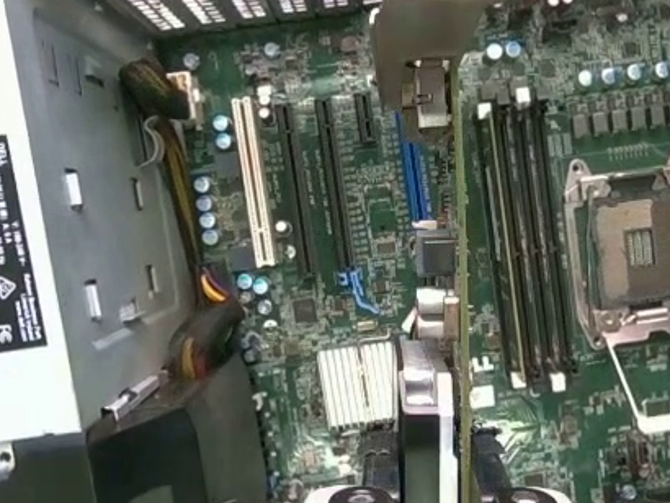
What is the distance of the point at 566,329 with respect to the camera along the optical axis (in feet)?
1.098

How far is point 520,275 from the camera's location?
33.4cm

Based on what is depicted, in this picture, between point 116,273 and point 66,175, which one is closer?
point 66,175

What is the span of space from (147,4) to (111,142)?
0.068 metres

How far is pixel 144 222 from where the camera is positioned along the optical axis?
293 mm

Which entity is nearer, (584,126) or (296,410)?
(584,126)

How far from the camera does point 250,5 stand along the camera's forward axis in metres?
0.309

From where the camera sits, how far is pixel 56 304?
203 mm

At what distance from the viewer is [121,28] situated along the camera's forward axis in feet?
0.969

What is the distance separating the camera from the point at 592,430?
13.39 inches

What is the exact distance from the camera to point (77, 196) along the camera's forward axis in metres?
0.226

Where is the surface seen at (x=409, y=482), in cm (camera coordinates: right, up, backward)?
(1.5, -4.8, -13.1)

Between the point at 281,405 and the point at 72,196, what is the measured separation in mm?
171

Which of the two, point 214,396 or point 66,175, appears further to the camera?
point 214,396

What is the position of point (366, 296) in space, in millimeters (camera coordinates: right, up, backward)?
(17, -24, -341)

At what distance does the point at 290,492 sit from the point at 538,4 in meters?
0.289

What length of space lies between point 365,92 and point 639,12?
151 millimetres
